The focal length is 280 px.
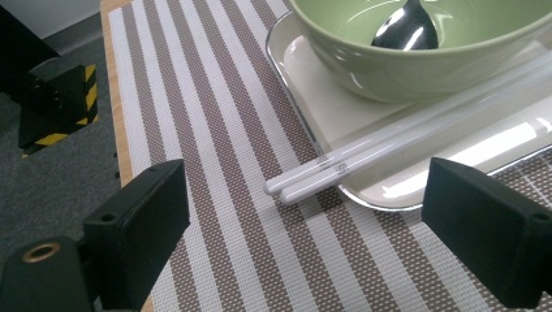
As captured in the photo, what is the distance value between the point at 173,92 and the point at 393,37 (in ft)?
0.507

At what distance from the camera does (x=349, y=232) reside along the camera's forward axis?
0.473ft

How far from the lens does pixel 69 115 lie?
43.04 inches

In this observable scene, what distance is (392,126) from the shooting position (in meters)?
0.138

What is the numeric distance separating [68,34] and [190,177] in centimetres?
152.3

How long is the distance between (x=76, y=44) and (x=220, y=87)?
59.41 inches

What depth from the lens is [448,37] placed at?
0.541 ft

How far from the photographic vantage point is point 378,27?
0.174m

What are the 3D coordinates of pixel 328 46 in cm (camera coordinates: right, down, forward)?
(2.2, -4.6, 11.8)

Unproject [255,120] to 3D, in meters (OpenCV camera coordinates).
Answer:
(-0.014, -0.024, 0.186)

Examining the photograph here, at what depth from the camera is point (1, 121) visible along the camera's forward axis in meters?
1.200

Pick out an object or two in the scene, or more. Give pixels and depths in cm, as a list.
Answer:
- striped mat (215, 130): 19.0 cm
- white chopsticks (391, 139): 13.7 cm
- shiny tray (305, 96): 18.1 cm
- polished metal spoon (405, 26): 14.9 cm
- glossy green bowl (415, 61): 10.2 cm

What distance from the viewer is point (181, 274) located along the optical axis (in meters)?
0.154

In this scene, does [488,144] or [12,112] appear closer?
[488,144]

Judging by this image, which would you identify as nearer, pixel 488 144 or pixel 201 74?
pixel 488 144

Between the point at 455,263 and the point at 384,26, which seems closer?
the point at 455,263

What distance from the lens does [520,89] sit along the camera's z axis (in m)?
0.136
